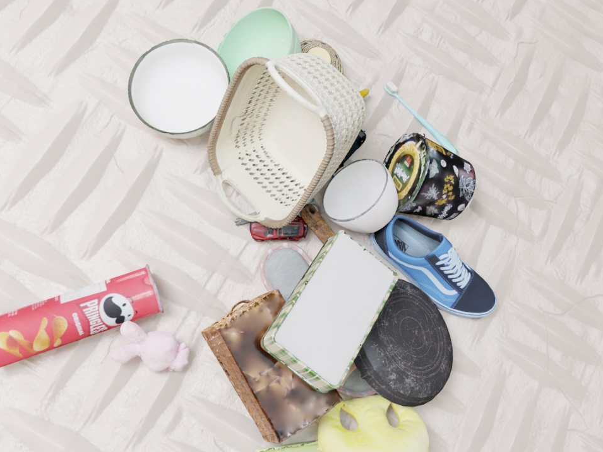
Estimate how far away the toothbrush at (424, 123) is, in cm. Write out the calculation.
Opposite edges: (386, 84), (456, 154)
Physical size across the line of sight ≈ 17.6 cm
Size in the image = √((456 - 386)² + (154 - 84)²) = 99 px
Focal length ≈ 580 px
Distance = focal length × physical size / size in the image = 580 × 17.6 / 99 = 103.1 cm
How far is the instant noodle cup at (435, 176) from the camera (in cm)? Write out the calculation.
Opposite edges: (387, 170), (474, 170)
Physical size across the line of sight ≈ 14.1 cm
Size in the image = 474 - 387 = 87 px
Distance = focal length × physical size / size in the image = 580 × 14.1 / 87 = 94.0 cm
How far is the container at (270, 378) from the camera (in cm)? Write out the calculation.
Opposite edges: (235, 304), (308, 425)
Physical size across the line of sight ≈ 20.0 cm
Size in the image = √((308 - 235)² + (425 - 304)²) = 141 px
Distance = focal length × physical size / size in the image = 580 × 20.0 / 141 = 82.3 cm
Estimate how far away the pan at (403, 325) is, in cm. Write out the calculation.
Opposite edges: (312, 204), (383, 397)
Physical size across the line of sight ≈ 31.3 cm
Size in the image = √((383 - 312)² + (397 - 204)²) = 206 px
Distance = focal length × physical size / size in the image = 580 × 31.3 / 206 = 88.1 cm
